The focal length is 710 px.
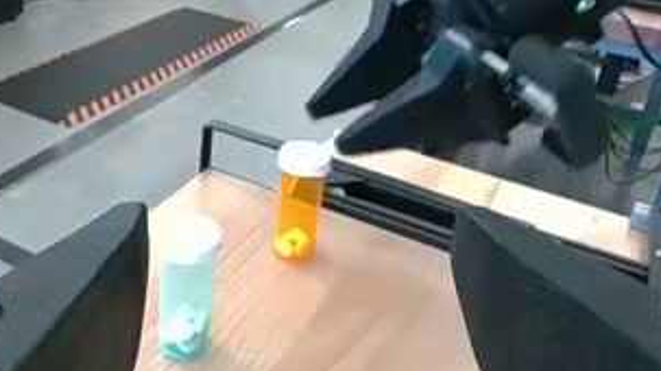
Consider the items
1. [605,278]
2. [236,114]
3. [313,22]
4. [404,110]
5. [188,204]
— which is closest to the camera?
[605,278]

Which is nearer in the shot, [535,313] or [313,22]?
[535,313]

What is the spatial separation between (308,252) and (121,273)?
309mm

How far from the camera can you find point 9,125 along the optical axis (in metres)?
2.44

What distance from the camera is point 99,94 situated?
274.0cm

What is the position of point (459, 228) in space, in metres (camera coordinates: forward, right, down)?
(0.111, 0.019, 0.006)

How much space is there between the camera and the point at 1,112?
8.232 feet

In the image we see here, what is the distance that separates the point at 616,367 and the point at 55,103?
280.7cm

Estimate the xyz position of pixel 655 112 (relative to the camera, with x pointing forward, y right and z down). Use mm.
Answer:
(2420, 1053, -245)

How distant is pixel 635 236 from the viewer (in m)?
0.73

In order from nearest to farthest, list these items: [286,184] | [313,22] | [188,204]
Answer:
[286,184]
[188,204]
[313,22]

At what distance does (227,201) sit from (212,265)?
13.5cm

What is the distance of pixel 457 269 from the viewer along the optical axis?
0.11 metres

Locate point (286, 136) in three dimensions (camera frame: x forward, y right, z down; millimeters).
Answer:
(2626, -168, -185)

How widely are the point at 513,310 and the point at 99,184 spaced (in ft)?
7.32

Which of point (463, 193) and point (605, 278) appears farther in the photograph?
point (463, 193)

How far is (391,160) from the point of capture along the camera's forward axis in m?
0.81

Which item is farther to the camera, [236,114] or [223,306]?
[236,114]

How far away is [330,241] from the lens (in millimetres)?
409

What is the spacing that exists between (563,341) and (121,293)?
0.168ft

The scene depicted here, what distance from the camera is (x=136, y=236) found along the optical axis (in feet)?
0.30

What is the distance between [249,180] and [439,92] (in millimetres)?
162

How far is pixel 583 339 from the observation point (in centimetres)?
7.9
